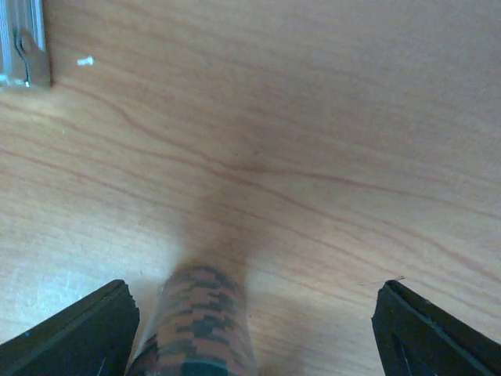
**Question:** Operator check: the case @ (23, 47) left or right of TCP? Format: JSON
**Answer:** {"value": "left"}

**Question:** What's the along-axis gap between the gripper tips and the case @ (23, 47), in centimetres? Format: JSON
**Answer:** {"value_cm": 5.1}

